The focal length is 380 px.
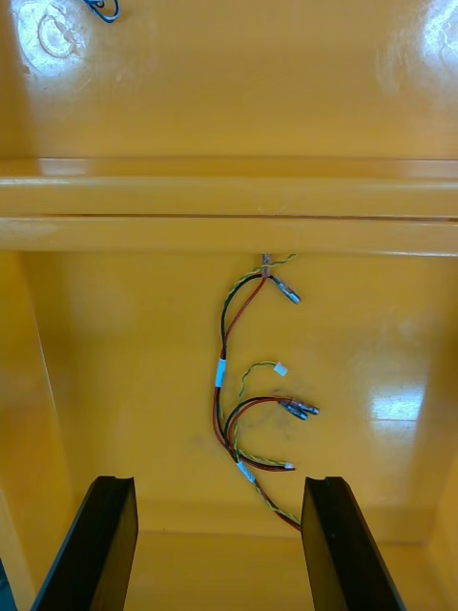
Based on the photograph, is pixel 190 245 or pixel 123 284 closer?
pixel 190 245

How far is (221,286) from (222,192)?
88 millimetres

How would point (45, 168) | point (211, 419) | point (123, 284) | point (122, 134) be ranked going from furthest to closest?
point (211, 419) > point (123, 284) > point (122, 134) > point (45, 168)

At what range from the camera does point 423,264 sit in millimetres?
220

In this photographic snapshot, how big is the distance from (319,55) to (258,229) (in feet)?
0.327

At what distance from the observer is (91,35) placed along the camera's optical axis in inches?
7.09

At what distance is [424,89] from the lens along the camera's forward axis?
0.184m

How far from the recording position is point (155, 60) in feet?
0.602

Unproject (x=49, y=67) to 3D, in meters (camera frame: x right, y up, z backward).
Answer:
(-0.086, 0.119, -0.187)

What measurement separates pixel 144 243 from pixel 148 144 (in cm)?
7.4

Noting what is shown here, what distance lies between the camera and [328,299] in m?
0.230

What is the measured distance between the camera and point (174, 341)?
0.246m

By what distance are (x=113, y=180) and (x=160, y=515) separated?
0.280m

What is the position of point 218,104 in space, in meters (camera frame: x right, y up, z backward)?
(-0.001, 0.102, -0.190)

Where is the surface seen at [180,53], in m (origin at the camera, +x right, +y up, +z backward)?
(-0.020, 0.122, -0.182)

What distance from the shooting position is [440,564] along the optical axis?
29.4 centimetres

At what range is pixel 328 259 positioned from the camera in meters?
0.220

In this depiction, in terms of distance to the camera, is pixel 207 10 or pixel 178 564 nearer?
pixel 207 10

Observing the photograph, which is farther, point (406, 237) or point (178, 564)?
point (178, 564)

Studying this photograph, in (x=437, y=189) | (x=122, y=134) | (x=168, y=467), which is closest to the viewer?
(x=437, y=189)

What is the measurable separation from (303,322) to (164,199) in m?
0.126

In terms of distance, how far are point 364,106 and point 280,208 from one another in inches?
3.48

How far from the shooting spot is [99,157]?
203mm
